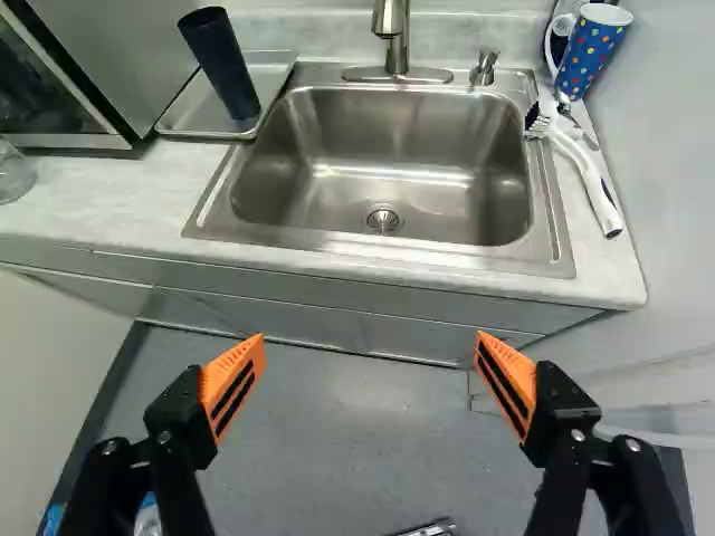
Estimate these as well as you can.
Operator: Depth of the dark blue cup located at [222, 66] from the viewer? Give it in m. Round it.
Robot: 0.48 m
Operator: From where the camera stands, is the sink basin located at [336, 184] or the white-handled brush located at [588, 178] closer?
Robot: the white-handled brush
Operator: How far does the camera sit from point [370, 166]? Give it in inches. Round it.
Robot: 30 in
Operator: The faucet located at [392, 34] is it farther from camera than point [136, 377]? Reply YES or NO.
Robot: NO
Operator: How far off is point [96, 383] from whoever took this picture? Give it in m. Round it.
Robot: 1.12 m
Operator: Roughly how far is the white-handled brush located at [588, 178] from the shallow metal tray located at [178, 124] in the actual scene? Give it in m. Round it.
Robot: 0.82 m
